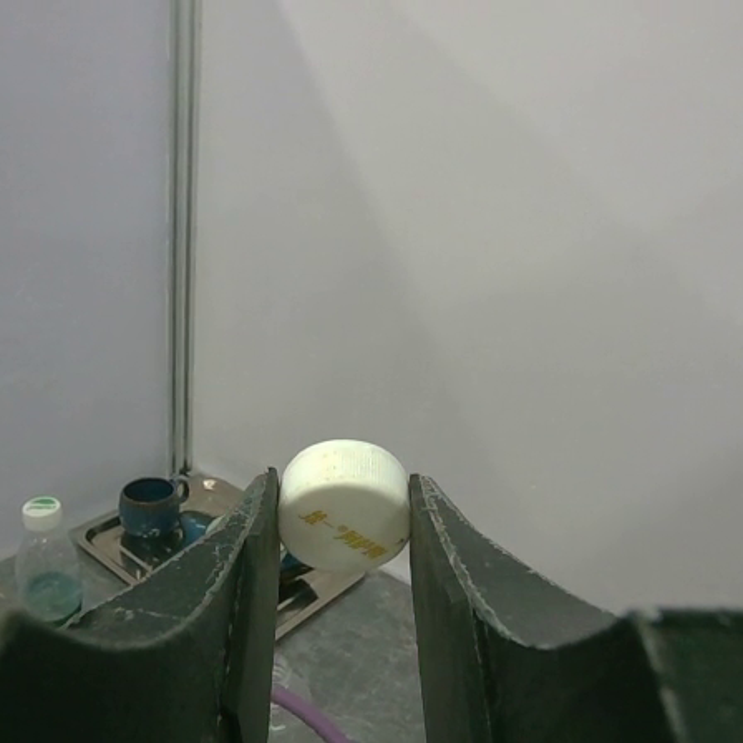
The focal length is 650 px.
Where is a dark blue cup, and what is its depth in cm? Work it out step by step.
Location: (150, 501)
Edges: (150, 478), (150, 539)
Apparent size = 539 - 478 = 61 px
Physical size: about 9.0 cm
Depth = focal length * physical size / apparent size = 650 * 9.0 / 61 = 95.9 cm
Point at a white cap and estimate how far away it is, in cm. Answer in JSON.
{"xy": [345, 496], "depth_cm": 13.0}
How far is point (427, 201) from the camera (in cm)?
76.8
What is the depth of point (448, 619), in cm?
8.0
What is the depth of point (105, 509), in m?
1.05
